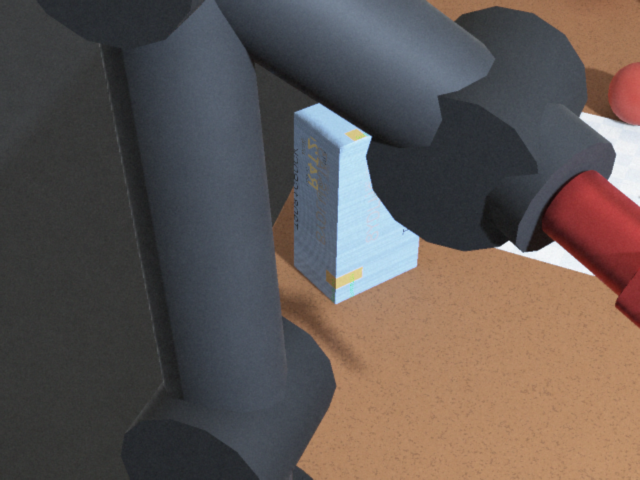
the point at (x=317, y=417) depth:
79.9 cm
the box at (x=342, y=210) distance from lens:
102.8 cm
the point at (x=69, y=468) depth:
189.3 cm
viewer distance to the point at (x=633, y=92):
128.2 cm
